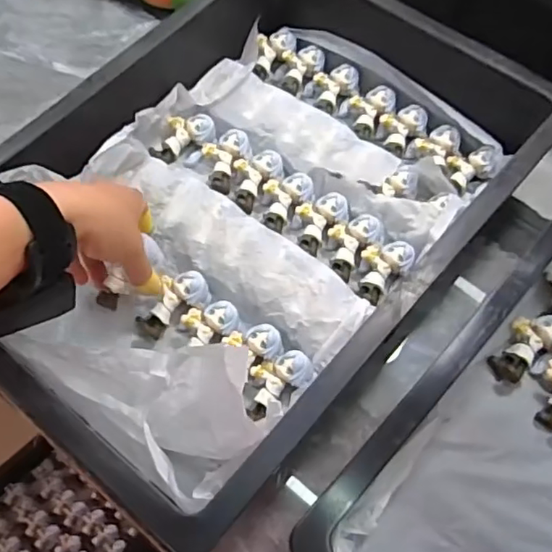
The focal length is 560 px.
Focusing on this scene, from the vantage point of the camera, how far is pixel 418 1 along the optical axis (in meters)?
0.590

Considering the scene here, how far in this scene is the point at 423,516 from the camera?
38.0cm

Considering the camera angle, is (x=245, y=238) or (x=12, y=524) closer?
(x=245, y=238)

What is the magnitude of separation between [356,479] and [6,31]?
58.5cm

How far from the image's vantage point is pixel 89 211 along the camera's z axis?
12.80 inches

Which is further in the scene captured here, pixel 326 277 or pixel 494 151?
pixel 494 151

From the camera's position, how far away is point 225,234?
456mm

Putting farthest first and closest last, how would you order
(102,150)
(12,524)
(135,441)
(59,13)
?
(12,524), (59,13), (102,150), (135,441)

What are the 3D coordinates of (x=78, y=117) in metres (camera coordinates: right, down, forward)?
(-0.156, -0.119, 0.443)

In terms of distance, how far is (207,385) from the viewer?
0.358 m

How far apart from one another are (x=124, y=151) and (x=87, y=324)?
142mm

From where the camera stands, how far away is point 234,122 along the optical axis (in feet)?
1.735

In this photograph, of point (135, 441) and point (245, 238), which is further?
point (245, 238)

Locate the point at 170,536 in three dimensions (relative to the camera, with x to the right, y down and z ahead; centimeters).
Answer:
(-6.0, 14.7, 29.4)

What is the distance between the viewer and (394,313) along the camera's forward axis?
0.368 meters

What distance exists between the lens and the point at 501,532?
0.383 meters

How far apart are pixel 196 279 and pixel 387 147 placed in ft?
0.732

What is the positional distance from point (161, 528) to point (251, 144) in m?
0.345

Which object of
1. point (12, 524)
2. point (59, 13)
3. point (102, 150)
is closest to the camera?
point (102, 150)

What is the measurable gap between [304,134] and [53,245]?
0.927 feet

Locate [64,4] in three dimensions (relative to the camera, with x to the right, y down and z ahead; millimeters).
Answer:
(-234, -289, 639)

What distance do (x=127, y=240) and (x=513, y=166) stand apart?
283 millimetres

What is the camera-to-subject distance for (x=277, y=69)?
0.578 m
